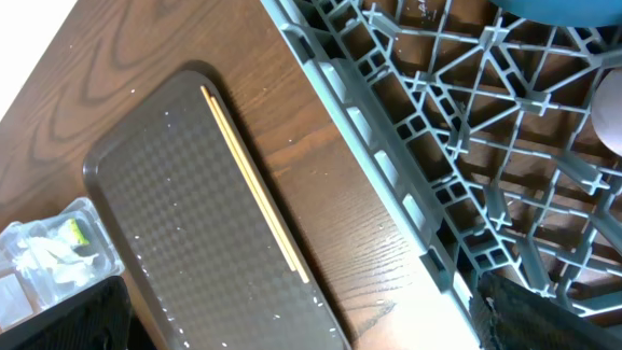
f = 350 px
Query: is the spot at pixel <521, 91> behind the spot at pixel <24, 154> depth-wise
(A) No (B) Yes
Result: A
Query: Camera-to-spot at pixel <19, 276> range?
(A) 2.76 metres (B) 1.07 metres (C) 0.67 metres (D) 1.72 metres
Result: C
Query: Depth estimate for the spot at pixel <430, 92>, please.
(A) 0.30 metres (B) 0.15 metres
Result: A
Query: i need the depth for the spot at pixel <412, 285>
(A) 0.72 metres (B) 0.18 metres (C) 0.36 metres
Result: C
